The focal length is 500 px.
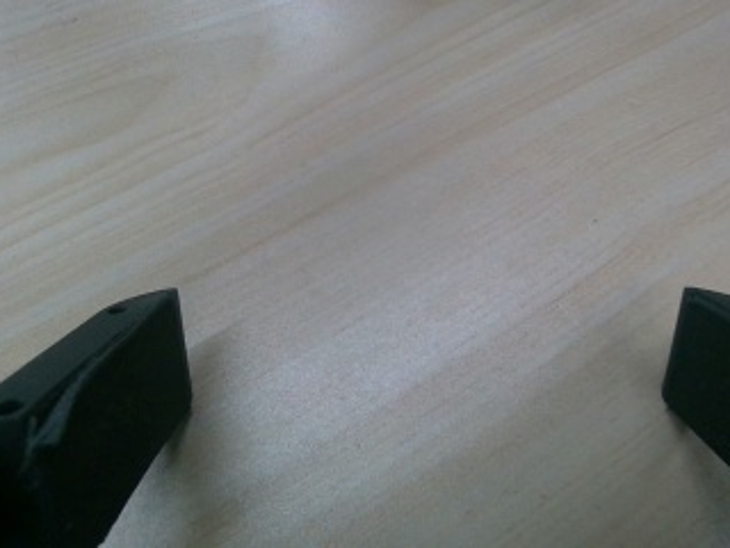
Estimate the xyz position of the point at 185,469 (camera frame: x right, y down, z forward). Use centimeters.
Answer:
(-3.5, 3.8, 9.6)

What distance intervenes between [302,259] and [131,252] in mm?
40

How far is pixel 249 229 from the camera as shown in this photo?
0.390 feet

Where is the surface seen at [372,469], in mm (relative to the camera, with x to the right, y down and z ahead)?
(2, 37, 95)

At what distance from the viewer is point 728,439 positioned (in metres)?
0.074

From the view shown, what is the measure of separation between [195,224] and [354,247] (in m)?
0.039

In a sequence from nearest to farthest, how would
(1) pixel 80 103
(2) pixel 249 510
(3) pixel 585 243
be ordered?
1. (2) pixel 249 510
2. (3) pixel 585 243
3. (1) pixel 80 103

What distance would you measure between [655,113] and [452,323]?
84 millimetres

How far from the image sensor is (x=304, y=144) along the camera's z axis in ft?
0.425

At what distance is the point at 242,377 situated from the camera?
4.08 inches

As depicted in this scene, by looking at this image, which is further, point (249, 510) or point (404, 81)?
point (404, 81)

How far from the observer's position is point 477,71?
13.9 centimetres

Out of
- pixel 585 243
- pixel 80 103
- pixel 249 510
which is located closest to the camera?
pixel 249 510

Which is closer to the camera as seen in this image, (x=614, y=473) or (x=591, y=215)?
(x=614, y=473)

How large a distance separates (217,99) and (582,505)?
0.131 meters

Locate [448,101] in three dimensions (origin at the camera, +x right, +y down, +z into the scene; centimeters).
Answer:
(2.3, -4.7, 13.5)

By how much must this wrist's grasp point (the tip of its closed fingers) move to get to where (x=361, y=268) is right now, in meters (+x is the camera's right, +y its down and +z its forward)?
(-0.013, -0.009, 0.000)

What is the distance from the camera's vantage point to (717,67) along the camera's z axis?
0.138m

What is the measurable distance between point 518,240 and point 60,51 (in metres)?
0.142

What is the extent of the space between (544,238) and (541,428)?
0.143ft

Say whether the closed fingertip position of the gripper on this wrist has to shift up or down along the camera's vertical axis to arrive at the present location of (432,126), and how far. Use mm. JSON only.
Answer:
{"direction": "up", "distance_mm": 47}

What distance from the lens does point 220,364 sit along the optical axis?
105 millimetres

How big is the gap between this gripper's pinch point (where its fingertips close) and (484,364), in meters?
0.020

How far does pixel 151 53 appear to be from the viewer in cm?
14.6

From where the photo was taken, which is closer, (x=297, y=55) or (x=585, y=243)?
(x=585, y=243)

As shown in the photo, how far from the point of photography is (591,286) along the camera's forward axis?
110mm

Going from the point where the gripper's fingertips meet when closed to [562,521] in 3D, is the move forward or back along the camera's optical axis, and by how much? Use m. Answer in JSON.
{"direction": "back", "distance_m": 0.023}
